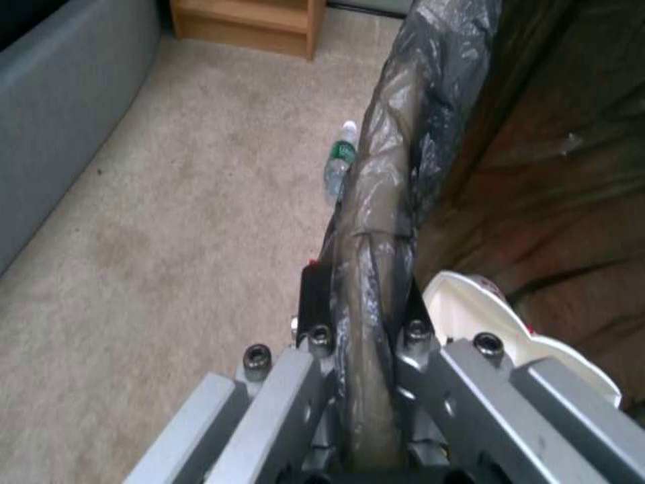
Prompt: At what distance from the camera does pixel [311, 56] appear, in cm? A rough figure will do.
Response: 100

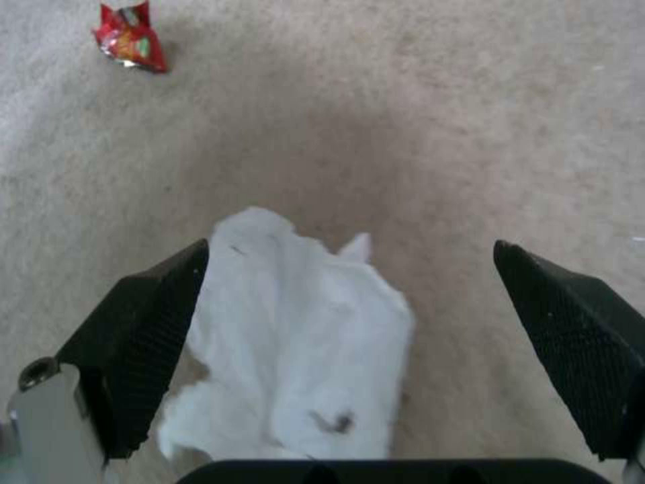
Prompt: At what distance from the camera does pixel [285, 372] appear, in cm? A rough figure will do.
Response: 17

